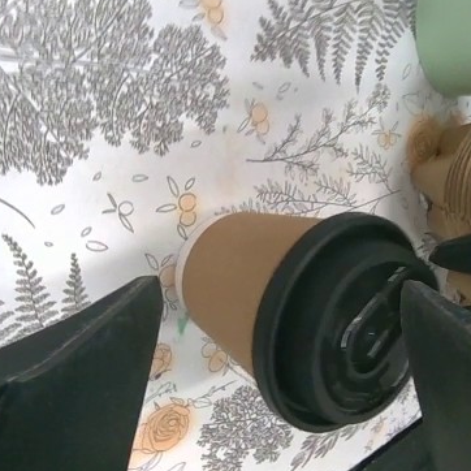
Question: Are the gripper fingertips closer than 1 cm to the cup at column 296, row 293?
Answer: Nope.

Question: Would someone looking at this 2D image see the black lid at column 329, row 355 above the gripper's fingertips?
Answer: Nope.

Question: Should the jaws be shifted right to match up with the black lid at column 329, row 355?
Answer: Yep.

